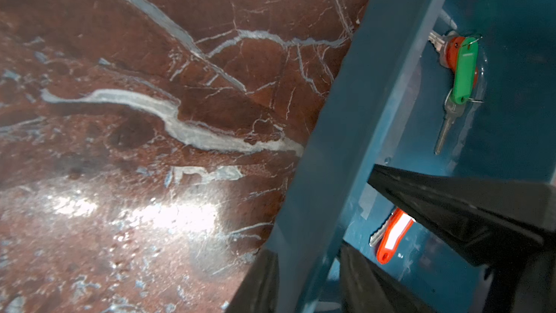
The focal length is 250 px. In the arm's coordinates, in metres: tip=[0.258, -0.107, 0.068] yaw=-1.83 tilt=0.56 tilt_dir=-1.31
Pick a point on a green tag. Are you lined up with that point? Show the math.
Green tag: at (469, 47)
Where the gripper would land: (309, 262)
Offset right in the picture ≈ 0.163 m
Offset up in the picture ≈ 0.079 m
Picture right, in the arm's axes = (cos(yaw), sin(yaw)) = (cos(-1.83), sin(-1.83)) = (-0.256, -0.967)
Picture up, in the arm's axes = (-sin(yaw), cos(yaw)) = (0.967, -0.256)
Move = offset right * picture right + offset up * picture up = 0.163 * (-0.256, -0.967) + 0.079 * (0.967, -0.256) = (0.035, -0.178) m
Goal = tip + move = (0.258, -0.107) + (0.035, -0.178) = (0.293, -0.285) m
Length of the move = sqrt(0.035^2 + (-0.178)^2) = 0.181 m
Lined up (within 0.02 m)? 0.181 >= 0.02, so no
